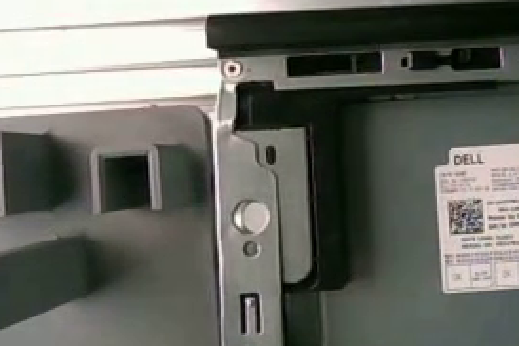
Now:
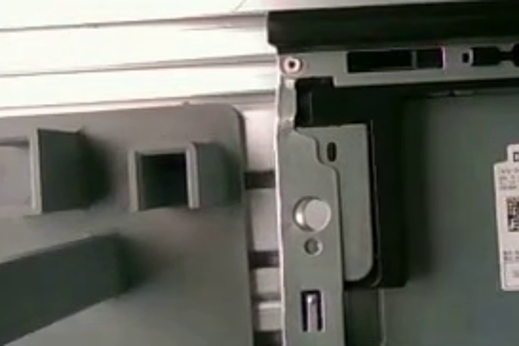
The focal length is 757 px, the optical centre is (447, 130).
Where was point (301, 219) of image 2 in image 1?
[240, 222]
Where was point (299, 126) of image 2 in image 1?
[238, 130]
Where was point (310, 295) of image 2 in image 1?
[249, 298]
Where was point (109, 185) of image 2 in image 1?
[75, 187]
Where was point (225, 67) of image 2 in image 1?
[192, 69]
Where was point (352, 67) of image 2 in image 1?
[292, 71]
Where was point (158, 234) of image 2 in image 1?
[123, 236]
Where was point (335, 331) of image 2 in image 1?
[274, 333]
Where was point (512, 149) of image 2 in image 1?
[453, 152]
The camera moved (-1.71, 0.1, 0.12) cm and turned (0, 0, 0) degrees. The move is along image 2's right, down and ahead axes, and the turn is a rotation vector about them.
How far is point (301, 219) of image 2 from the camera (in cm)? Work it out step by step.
Same point in image 1: (240, 222)
Lens distortion: small
Without the rotation = (240, 222) rotated by (0, 0, 0) degrees = (240, 222)
Parallax in x = 240 − 301 = -61 px
Pixels from centre = 240 − 447 = -207 px
Depth = (focal length × move right − pixels from centre × move ahead) ÷ parallax = (757 × (-1.71) − (-207) × 0.12) ÷ (-61) = (-1294.47 − (-24.84)) ÷ (-61) = -1269.63 ÷ (-61) = 20.8 cm
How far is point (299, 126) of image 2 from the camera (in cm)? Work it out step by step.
Same point in image 1: (238, 130)
Lens distortion: small
Without the rotation = (238, 130) rotated by (0, 0, 0) degrees = (238, 130)
Parallax in x = 238 − 299 = -61 px
Pixels from centre = 238 − 447 = -209 px
Depth = (focal length × move right − pixels from centre × move ahead) ÷ parallax = (757 × (-1.71) − (-209) × 0.12) ÷ (-61) = (-1294.47 − (-25.08)) ÷ (-61) = -1269.39 ÷ (-61) = 20.8 cm
